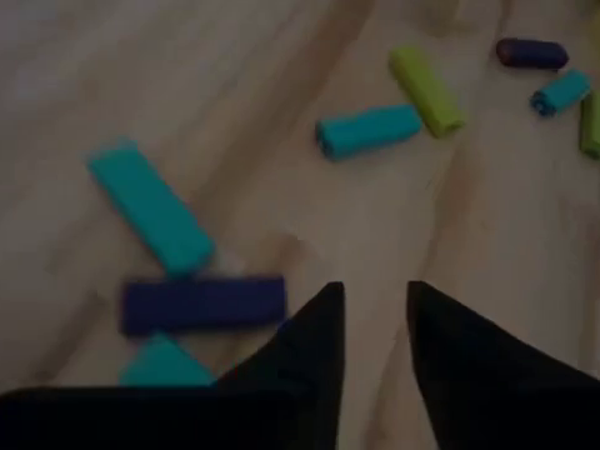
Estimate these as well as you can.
Find a yellow-green block. Give the pixel, then the depth in cm. Not visible? Then just say "unknown". -> <425, 90>, 30.6 centimeters
Give the pixel coordinates of a purple block. Not visible? Then just say "unknown". -> <203, 304>
The cyan block at <151, 208>, left of the hand or right of it? Not visible? Then just say "unknown". -> Left
